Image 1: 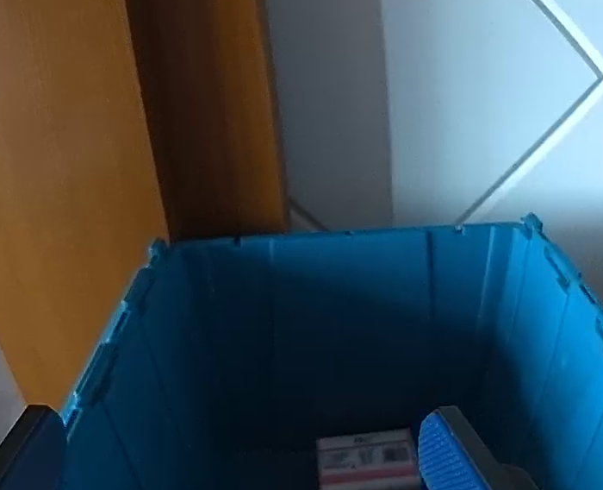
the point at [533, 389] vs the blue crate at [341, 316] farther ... The blue crate at [341, 316]
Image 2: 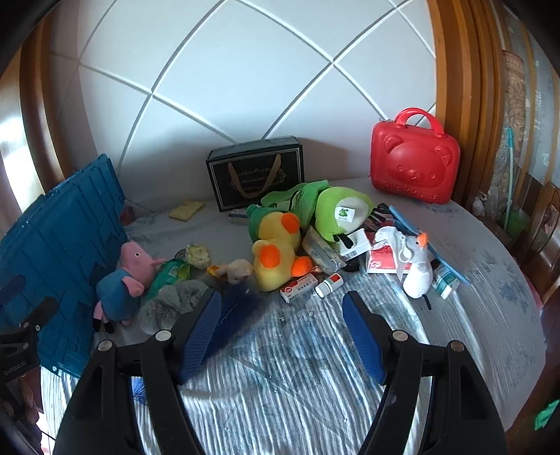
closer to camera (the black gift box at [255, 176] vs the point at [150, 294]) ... The point at [150, 294]
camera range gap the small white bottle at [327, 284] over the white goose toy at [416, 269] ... 7 centimetres
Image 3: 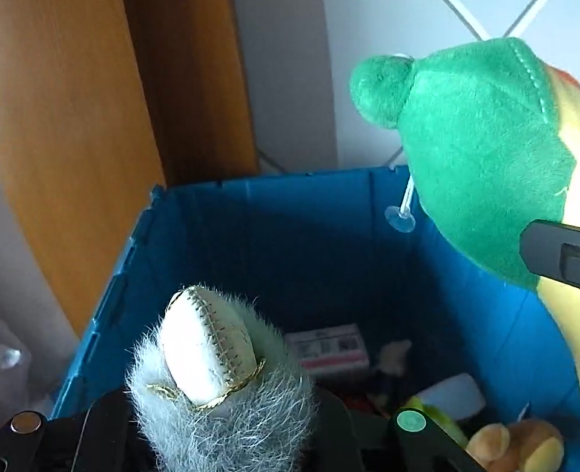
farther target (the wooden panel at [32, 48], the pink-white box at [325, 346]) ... The pink-white box
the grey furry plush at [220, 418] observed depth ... 8 centimetres
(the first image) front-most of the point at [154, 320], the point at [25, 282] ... The point at [154, 320]
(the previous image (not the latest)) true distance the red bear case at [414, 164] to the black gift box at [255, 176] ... 48 centimetres
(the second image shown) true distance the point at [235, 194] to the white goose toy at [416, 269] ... 53 centimetres
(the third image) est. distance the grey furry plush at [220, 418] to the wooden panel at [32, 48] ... 52 centimetres
